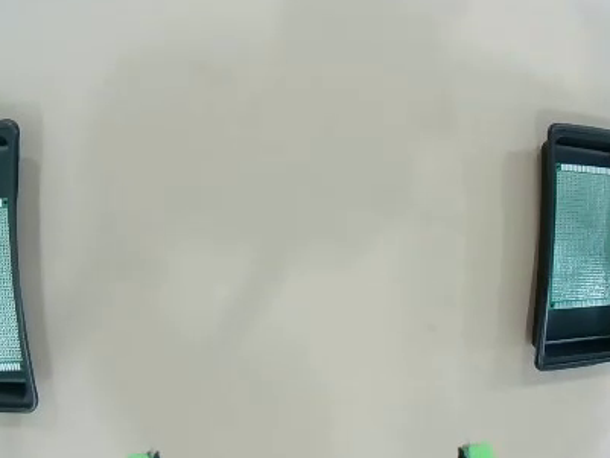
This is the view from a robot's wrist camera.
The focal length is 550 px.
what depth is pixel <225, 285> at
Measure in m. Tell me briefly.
The depth is 0.369 metres.

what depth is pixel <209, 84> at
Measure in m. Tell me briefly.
The depth is 0.358 metres.

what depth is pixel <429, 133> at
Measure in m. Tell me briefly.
The depth is 0.390 metres.

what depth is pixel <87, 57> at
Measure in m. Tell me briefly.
The depth is 0.340 metres.

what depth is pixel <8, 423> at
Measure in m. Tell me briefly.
The depth is 0.343 metres.

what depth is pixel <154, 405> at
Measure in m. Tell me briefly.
The depth is 0.364 metres.

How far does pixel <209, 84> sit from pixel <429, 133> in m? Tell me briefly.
approx 0.160 metres

